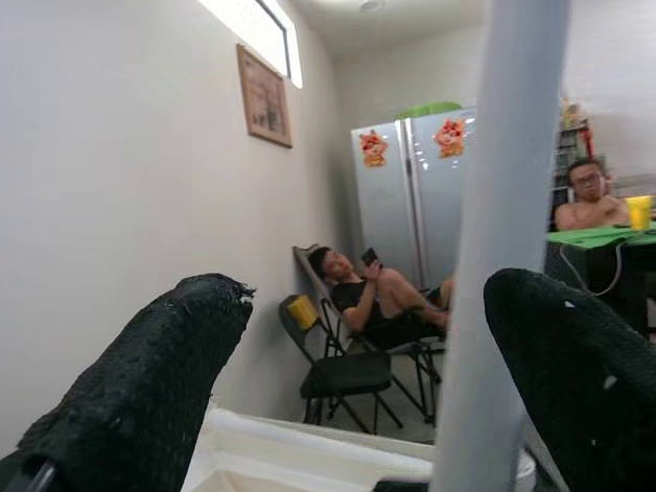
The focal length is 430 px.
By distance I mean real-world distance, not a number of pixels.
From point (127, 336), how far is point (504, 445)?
0.097 metres

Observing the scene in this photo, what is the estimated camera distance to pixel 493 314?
0.096 m

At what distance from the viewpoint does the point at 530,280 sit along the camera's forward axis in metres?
0.088

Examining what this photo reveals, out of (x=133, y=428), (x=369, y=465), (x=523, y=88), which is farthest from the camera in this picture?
(x=369, y=465)

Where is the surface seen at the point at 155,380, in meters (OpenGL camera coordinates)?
(-0.026, -0.020, -0.063)

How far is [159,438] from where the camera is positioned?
2.46 inches

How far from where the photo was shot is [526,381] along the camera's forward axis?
0.269ft

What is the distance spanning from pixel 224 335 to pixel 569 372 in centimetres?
6.5

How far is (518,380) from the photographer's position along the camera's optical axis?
0.087 meters

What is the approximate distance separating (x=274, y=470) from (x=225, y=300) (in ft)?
1.899

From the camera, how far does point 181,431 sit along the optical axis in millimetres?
69

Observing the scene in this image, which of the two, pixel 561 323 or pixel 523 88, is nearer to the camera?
pixel 561 323

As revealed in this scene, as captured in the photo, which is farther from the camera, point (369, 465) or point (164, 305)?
point (369, 465)

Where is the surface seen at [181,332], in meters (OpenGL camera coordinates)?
(-0.025, -0.015, -0.073)

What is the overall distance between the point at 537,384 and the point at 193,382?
0.062m

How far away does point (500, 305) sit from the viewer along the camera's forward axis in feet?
0.303

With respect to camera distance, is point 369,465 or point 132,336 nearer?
point 132,336

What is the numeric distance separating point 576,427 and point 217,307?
0.067m

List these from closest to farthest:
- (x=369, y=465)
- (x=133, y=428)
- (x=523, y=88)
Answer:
(x=133, y=428), (x=523, y=88), (x=369, y=465)

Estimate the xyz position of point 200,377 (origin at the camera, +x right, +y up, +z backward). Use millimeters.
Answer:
(-23, -24, -76)

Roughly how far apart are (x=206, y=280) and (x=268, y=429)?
0.622 meters

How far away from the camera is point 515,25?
13.5 centimetres

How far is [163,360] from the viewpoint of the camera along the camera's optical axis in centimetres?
6.6
